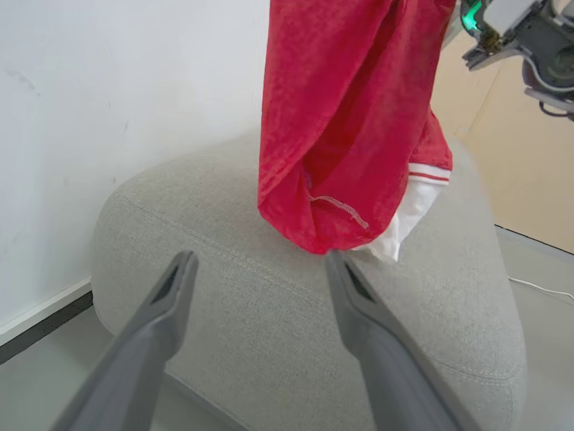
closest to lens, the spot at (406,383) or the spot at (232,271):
spot at (406,383)
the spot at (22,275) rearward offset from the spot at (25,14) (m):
0.106
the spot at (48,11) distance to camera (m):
0.361
